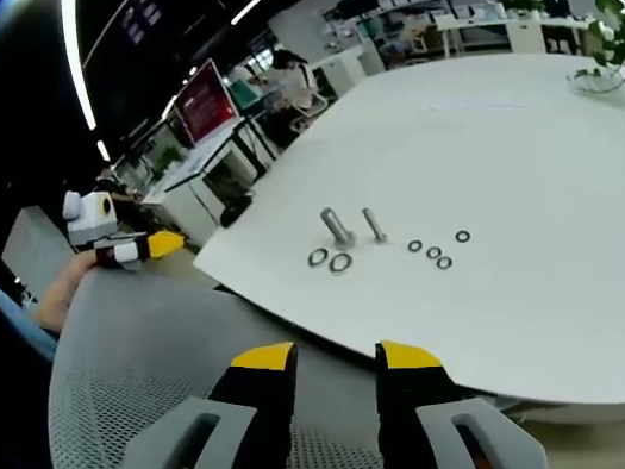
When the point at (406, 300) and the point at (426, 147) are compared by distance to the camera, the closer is the point at (406, 300).
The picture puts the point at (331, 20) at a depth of 326 centimeters.
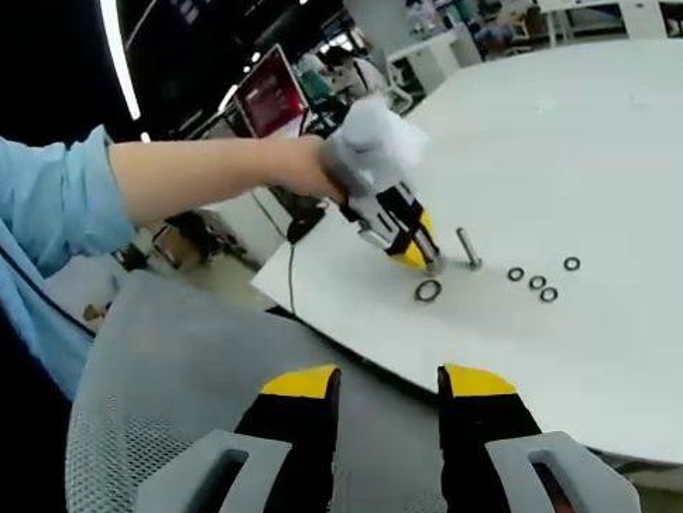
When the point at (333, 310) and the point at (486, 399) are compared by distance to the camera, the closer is the point at (486, 399).
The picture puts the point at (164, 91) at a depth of 342 centimeters.
